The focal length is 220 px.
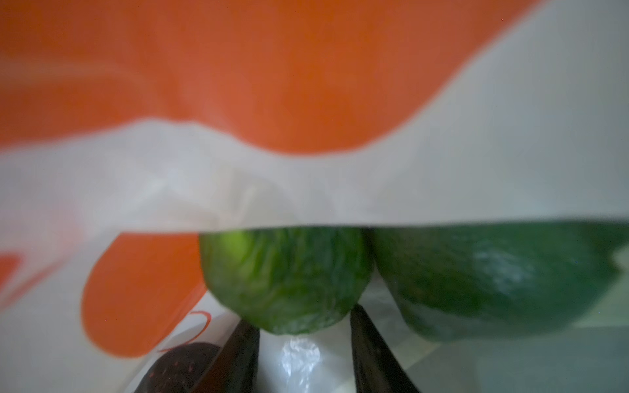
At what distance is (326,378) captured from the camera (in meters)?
0.116

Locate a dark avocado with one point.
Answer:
(177,367)

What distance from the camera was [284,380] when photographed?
0.124 m

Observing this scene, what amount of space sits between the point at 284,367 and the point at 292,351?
0.010 meters

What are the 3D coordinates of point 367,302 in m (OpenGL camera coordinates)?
(0.030, -0.053, -0.111)

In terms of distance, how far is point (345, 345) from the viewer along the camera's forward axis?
4.49 inches

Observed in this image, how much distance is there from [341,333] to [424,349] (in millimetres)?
38

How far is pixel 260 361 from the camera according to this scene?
0.132 meters

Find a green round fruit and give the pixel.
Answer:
[285,278]

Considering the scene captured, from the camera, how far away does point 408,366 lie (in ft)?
0.331

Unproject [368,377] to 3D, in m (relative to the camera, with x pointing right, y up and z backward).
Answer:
(0.019, -0.054, -0.068)

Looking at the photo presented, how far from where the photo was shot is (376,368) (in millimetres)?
62

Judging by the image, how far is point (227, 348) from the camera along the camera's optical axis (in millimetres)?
69

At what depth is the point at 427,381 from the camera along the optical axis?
0.097 metres
